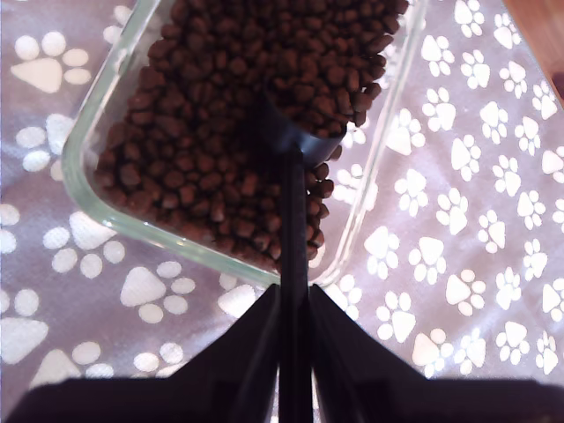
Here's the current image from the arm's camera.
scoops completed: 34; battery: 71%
Prompt: What depth does the camera see the spoon located at 295,142 at? Reply in plain English.
Response: That's 17.3 cm.

Prompt: Compare the spot at pixel 437,46 with the kibble located at 202,151: which one is closer to the camera? Reply in plain English.
Response: The kibble located at 202,151, by the look of it.

Prompt: what depth is the spot at pixel 158,34 at
Reply in plain English.
Response: Close to 16.9 cm.

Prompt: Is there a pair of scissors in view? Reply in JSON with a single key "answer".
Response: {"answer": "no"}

Prompt: Checking: how far is the spot at pixel 86,151 from my camera right now? Reply in plain English.
Response: 13.7 cm from the camera.

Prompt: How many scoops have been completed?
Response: 34 scoops

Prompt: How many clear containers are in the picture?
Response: Just one

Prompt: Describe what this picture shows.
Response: A dark scoop with a long handle holds some brown pellets over a clear container full of them, on a cloth with a pale paw-print pattern.

